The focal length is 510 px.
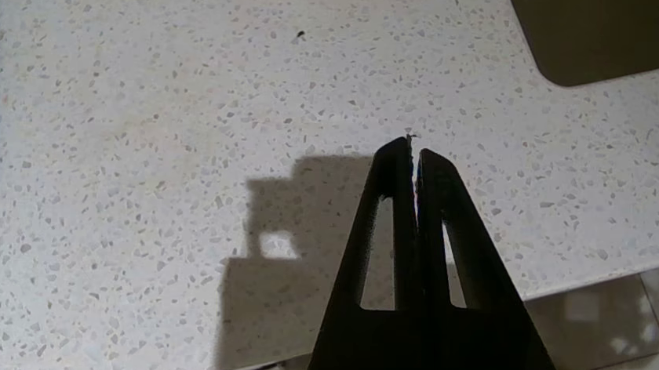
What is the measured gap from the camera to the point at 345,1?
28.3 cm

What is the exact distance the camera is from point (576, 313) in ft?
3.336

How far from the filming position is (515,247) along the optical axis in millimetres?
236

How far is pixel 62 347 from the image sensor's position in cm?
23.7

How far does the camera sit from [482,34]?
0.271m

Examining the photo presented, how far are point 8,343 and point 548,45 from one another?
30.3 cm

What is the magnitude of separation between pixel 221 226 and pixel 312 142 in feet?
0.200

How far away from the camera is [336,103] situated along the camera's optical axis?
264 millimetres

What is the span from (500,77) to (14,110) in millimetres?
255

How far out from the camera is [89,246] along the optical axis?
0.251 meters

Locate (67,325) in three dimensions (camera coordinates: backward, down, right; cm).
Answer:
(-24.0, 6.4, -11.9)

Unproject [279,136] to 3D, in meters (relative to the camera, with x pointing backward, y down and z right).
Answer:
(-0.261, -0.024, -0.025)

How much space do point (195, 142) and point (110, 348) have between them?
4.09 inches

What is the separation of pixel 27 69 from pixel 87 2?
49 millimetres

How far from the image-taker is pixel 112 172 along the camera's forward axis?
10.30 inches

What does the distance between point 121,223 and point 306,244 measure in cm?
9.0

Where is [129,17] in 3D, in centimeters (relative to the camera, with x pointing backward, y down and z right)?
(-29.0, -9.3, -11.1)

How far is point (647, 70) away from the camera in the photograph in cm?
25.9
